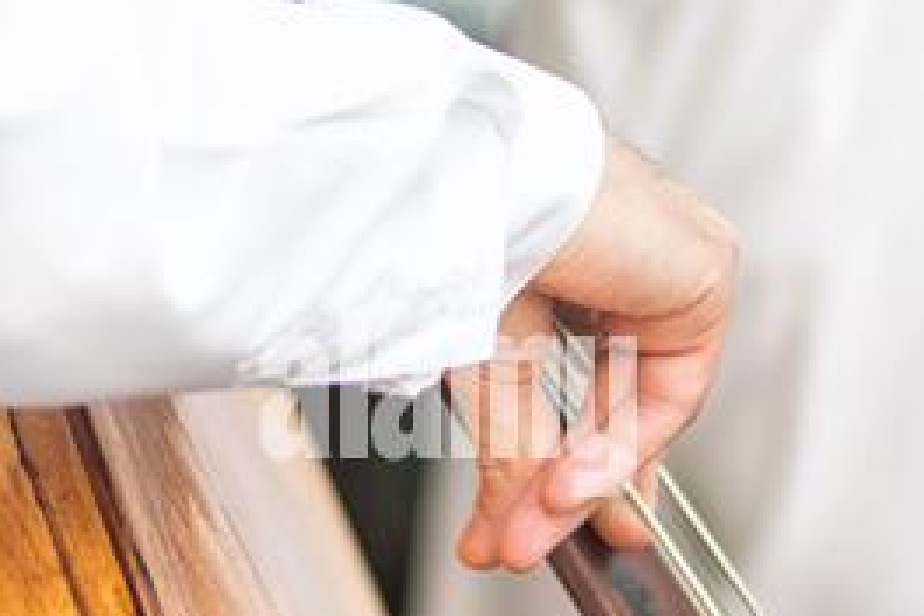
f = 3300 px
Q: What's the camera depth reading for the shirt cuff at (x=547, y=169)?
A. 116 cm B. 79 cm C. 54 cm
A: A.
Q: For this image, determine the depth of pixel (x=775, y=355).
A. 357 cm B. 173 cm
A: B.
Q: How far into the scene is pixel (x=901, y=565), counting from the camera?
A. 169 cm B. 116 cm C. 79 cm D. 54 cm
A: A.
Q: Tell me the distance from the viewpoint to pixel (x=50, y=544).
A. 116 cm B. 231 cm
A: A.
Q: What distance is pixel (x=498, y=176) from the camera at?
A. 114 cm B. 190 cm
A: A.
